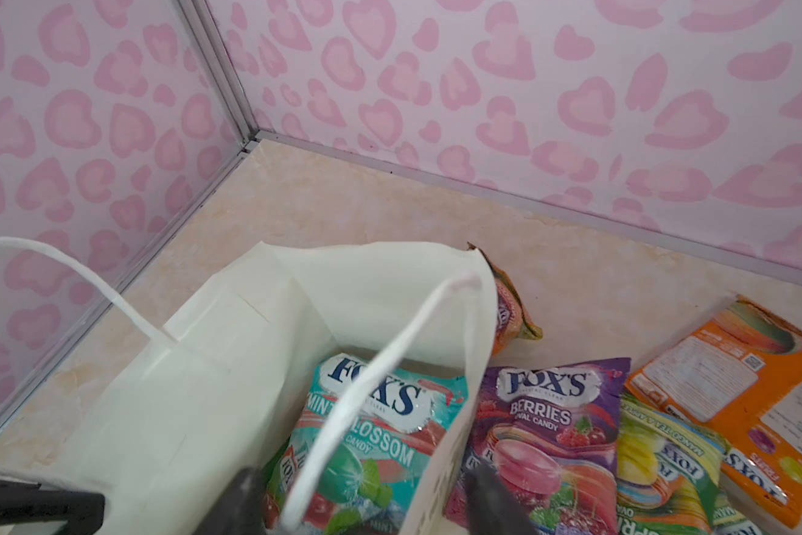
**Question:** In the camera image, does the orange snack at x=750, y=377 fail to be on the gripper's left?
**Answer:** Yes.

**Question:** Which direction, left or right, would you tug the orange snack at x=750, y=377 to get it nearer the middle of the image?
**Answer:** Left.

